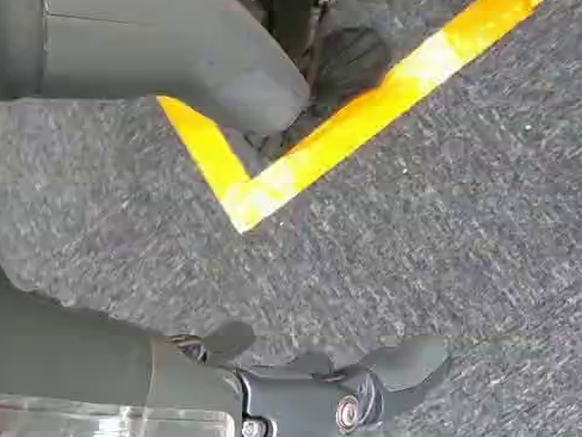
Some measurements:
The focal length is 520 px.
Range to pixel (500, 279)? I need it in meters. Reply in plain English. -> Somewhere near 0.651 m.
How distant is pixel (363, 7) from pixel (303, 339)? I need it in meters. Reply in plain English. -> Best guess: 0.483 m.
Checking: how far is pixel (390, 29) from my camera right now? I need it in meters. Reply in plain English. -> Pixel (390, 29) sits about 0.720 m away.
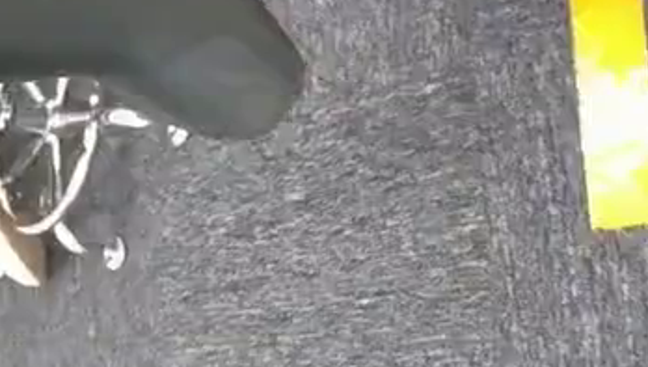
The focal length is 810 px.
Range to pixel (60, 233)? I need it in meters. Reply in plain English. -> Somewhere near 1.104 m.
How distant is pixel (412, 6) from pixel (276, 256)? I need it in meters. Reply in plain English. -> Best guess: 0.305 m.
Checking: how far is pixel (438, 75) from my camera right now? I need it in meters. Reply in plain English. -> Pixel (438, 75) sits about 0.802 m away.
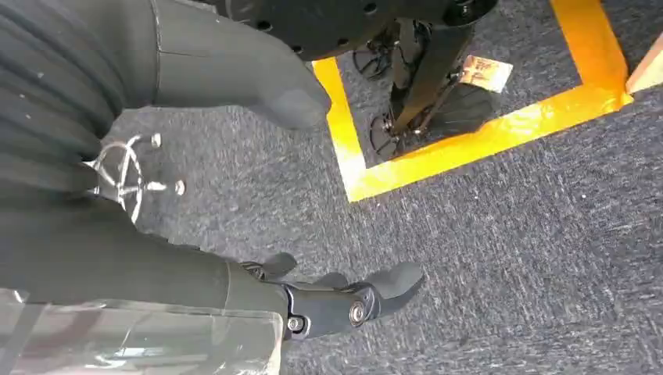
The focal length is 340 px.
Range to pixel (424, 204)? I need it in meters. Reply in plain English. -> Somewhere near 0.675 m.
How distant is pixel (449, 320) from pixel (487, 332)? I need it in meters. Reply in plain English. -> Best guess: 0.067 m.
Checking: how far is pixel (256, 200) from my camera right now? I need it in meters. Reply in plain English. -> Pixel (256, 200) sits about 0.881 m away.
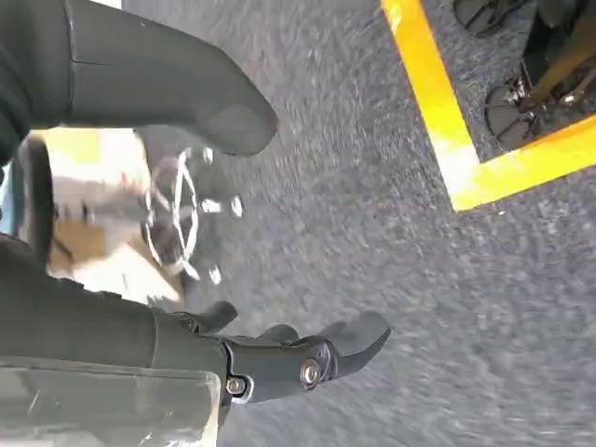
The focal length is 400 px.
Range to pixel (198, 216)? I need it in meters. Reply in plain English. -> Somewhere near 1.131 m.
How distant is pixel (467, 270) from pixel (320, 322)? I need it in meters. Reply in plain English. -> Best guess: 0.328 m.
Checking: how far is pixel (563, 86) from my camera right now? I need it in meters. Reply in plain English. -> Pixel (563, 86) sits about 0.489 m away.
